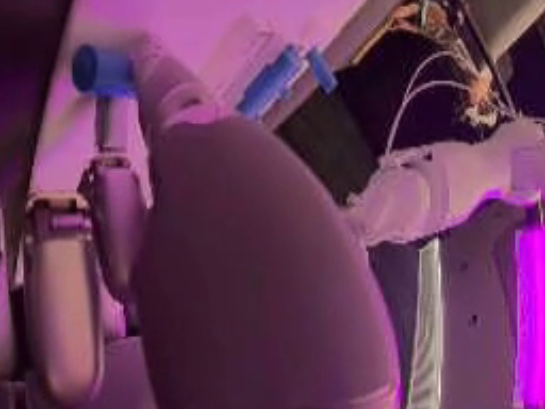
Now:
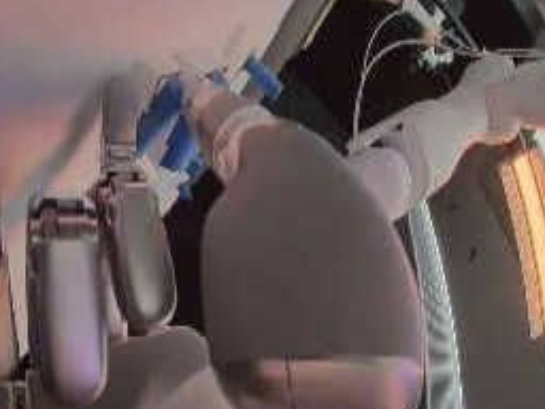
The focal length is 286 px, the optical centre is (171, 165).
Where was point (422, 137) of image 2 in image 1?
[448, 173]
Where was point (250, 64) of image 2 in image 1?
[312, 55]
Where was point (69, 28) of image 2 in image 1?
out of view
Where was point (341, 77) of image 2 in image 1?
[381, 104]
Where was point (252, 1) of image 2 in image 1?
out of view
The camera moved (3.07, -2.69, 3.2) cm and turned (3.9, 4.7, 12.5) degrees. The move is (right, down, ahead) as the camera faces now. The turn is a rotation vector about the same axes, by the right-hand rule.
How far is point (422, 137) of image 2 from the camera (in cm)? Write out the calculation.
Same point in image 1: (448, 173)
Lens distortion: too large to triangulate
Estimated depth ≈ 30.4 cm
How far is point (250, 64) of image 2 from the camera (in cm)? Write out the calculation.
Same point in image 1: (312, 55)
Lens distortion: too large to triangulate
Estimated depth ≈ 26.1 cm
